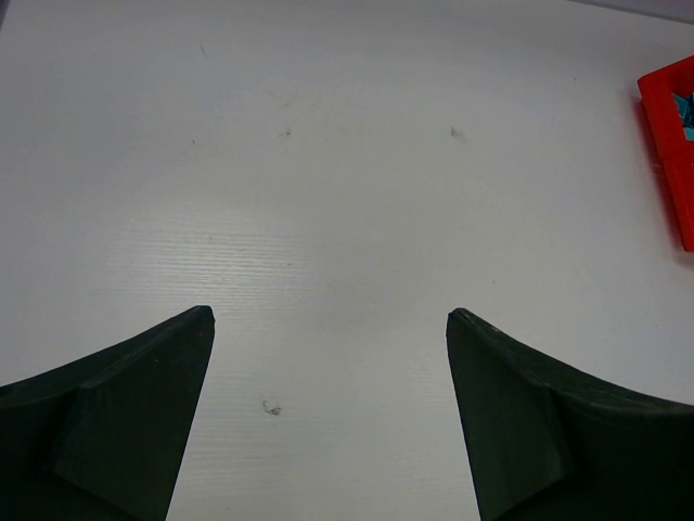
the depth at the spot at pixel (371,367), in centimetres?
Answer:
roughly 37.9 cm
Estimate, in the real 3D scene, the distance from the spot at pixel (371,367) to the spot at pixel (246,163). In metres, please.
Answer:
roughly 0.229 m
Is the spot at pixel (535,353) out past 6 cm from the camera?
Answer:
yes
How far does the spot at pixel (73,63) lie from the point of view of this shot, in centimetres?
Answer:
roughly 41.5 cm
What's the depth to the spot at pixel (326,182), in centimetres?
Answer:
roughly 42.8 cm
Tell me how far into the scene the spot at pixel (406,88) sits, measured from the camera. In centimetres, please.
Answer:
roughly 48.6 cm
